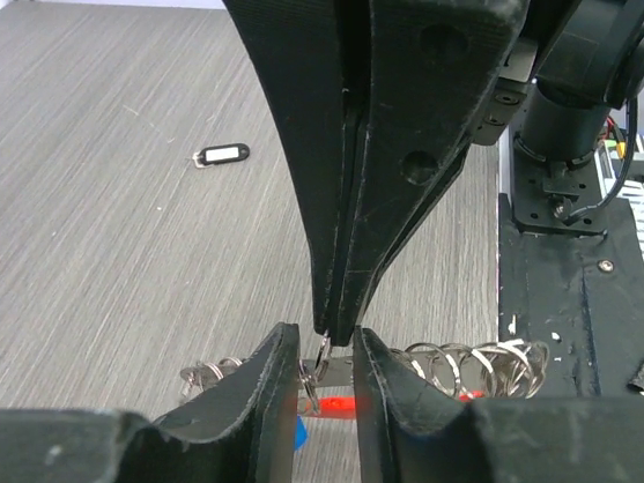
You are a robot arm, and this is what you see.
the black-and-white oval key located at column 221, row 154 distance from fingertips: 33.0 cm
